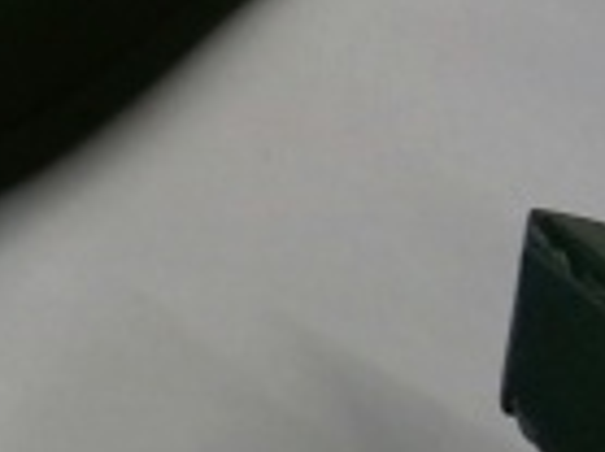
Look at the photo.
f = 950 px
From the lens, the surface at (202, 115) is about 15 centimetres away.
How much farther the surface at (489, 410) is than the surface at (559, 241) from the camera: 4 centimetres.
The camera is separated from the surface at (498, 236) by 15 centimetres.
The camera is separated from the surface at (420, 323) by 14 centimetres.
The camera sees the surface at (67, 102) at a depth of 14 centimetres.
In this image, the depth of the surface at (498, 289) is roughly 14 centimetres.
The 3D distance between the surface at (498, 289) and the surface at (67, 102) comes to 7 centimetres.
